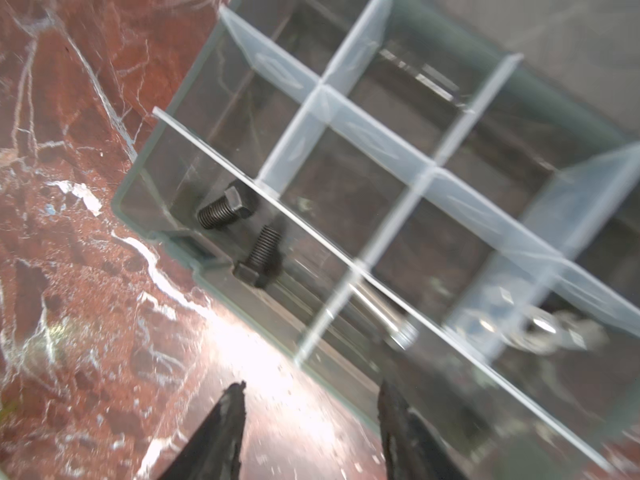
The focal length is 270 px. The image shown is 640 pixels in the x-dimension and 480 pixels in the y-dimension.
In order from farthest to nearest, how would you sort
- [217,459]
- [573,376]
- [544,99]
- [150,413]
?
1. [150,413]
2. [573,376]
3. [544,99]
4. [217,459]

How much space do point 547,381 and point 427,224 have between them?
0.128 m

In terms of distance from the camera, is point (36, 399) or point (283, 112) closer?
point (283, 112)

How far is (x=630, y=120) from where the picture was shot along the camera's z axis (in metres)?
0.184

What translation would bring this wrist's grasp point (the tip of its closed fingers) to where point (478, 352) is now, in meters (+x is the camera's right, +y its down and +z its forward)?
(0.088, 0.004, 0.051)

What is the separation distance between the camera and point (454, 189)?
0.490 feet

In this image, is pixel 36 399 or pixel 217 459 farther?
pixel 36 399

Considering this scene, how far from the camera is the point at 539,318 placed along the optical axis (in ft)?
0.545

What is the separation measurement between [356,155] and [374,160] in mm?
14

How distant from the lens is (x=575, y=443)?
13.7 centimetres

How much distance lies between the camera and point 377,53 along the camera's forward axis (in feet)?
0.642

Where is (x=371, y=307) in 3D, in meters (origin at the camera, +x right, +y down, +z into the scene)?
(0.034, 0.042, 0.183)

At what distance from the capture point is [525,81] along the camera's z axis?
14.9cm

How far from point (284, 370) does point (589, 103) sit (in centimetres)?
27.2

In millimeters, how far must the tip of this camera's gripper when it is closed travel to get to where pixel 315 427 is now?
139

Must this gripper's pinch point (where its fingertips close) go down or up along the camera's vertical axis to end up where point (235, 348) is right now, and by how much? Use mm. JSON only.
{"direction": "down", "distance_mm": 29}

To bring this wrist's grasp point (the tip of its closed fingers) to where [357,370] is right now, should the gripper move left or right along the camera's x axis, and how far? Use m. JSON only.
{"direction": "right", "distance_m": 0.032}

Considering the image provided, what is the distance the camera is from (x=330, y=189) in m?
0.202

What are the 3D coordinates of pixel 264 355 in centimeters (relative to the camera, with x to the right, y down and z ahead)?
(-4.4, 8.4, 20.9)

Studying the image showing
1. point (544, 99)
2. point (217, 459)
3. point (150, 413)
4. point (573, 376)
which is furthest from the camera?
point (150, 413)

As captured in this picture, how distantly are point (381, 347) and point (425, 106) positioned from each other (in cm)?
16.4

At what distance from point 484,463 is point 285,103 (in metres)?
0.281

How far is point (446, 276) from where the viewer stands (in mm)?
196

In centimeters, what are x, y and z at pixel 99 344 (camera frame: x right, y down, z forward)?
(-18.6, 8.3, 22.0)

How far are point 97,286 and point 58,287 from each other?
1.46 inches

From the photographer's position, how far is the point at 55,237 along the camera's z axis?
22.2 cm

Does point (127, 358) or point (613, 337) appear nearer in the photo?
point (613, 337)
